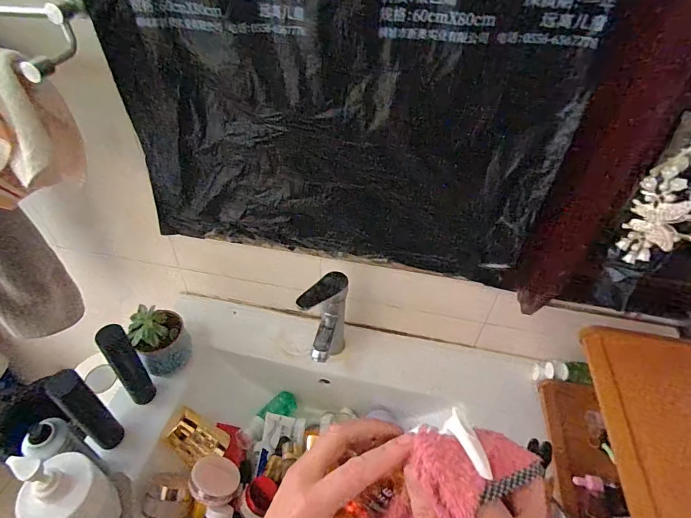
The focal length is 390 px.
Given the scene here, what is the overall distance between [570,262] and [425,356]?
1.091 feet

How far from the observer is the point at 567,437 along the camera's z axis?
63.0 centimetres

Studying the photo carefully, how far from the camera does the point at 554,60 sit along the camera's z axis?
1.375ft

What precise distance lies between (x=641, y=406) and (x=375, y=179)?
1.416 ft

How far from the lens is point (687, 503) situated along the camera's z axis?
43.7cm

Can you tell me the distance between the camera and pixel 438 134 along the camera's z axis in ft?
1.645

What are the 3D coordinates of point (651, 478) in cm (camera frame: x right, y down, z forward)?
(32.5, 23.6, 45.2)

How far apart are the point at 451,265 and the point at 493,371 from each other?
26.5 cm

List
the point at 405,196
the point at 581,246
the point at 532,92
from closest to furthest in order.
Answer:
the point at 532,92, the point at 581,246, the point at 405,196

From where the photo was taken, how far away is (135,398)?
623 millimetres

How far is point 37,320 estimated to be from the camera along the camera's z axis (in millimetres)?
637

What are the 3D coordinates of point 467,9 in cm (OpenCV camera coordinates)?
(11.8, -24.5, 39.6)

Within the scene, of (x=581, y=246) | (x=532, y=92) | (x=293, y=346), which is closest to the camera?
(x=532, y=92)

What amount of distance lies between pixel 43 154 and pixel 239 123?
238 millimetres

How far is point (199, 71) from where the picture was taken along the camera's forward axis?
1.579 ft

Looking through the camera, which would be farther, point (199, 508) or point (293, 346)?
point (293, 346)

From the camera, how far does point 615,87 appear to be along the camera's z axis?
41.2cm

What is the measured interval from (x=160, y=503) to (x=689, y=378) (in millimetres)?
719

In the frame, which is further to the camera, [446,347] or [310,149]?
[446,347]

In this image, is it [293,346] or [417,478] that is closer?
[417,478]

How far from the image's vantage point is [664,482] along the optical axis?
450 millimetres

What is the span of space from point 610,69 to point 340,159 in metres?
0.298

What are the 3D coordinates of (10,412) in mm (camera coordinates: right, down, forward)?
(-1003, 459, 1070)
